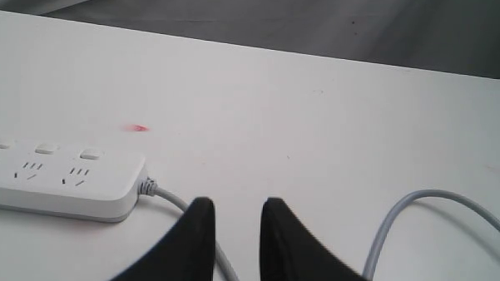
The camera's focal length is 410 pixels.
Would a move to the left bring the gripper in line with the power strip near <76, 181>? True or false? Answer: True.
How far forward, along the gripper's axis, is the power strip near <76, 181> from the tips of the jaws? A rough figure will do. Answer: 0.21 metres.
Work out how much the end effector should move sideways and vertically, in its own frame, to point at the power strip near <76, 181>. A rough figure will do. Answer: 0.13 metres left; 0.09 metres down.
